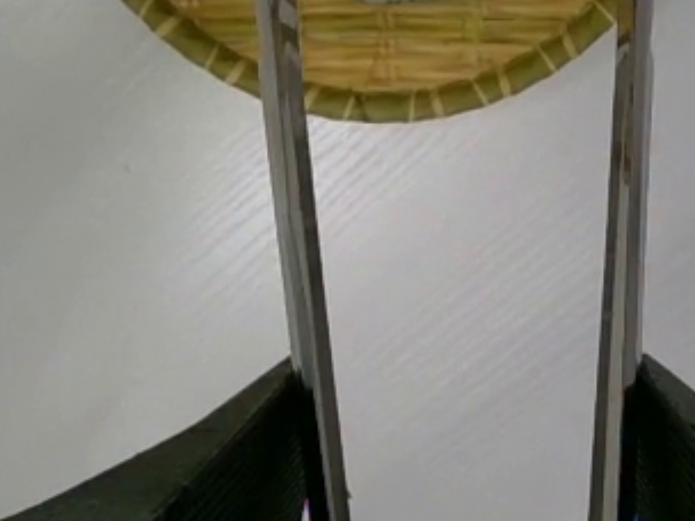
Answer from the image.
[INFO] the spot at (204,387) vs the spot at (259,387) nearer: the spot at (259,387)
[INFO] range delta the spot at (124,254) minus the spot at (360,10): 5.7 cm
[INFO] distance between the spot at (259,387) and the spot at (83,172): 19.6 cm
[INFO] camera depth of the spot at (622,76): 27.8 cm
